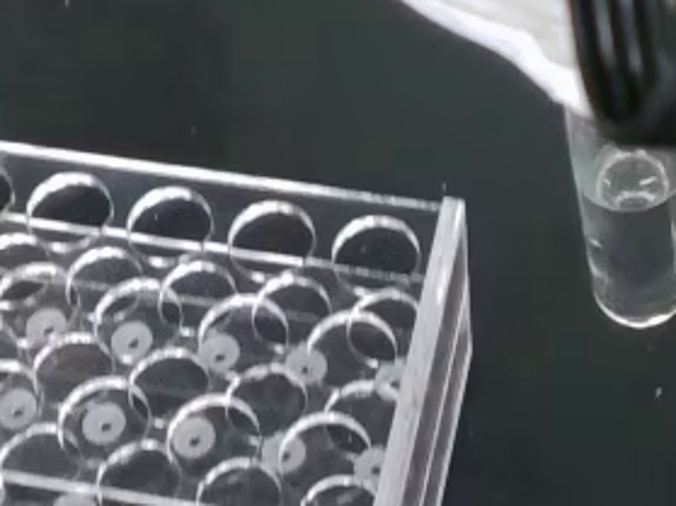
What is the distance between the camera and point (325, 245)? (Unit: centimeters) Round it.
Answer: 41 centimeters
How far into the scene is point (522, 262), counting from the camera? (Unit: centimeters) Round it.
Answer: 40 centimeters
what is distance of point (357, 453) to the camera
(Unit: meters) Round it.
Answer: 0.37 meters
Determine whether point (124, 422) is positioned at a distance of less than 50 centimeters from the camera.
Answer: Yes
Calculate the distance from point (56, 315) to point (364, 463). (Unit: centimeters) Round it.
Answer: 9 centimeters
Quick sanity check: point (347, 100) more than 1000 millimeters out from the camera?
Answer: No
